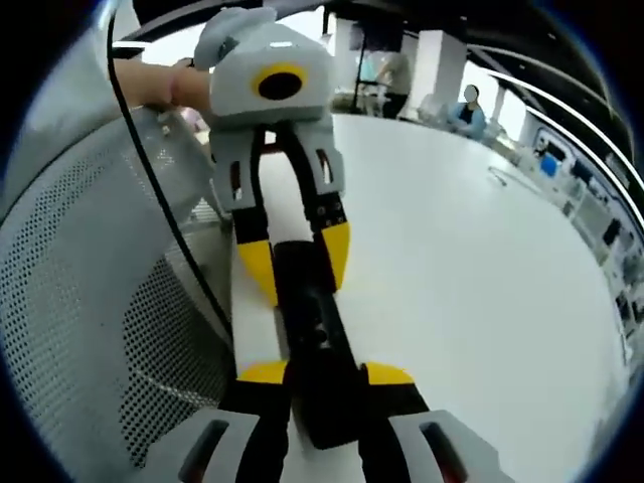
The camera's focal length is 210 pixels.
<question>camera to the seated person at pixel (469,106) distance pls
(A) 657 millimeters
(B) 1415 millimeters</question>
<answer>(B)</answer>
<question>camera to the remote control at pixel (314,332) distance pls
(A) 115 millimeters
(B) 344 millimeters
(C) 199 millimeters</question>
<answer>(A)</answer>
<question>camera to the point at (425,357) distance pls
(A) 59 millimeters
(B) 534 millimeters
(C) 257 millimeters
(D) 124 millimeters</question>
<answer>(D)</answer>
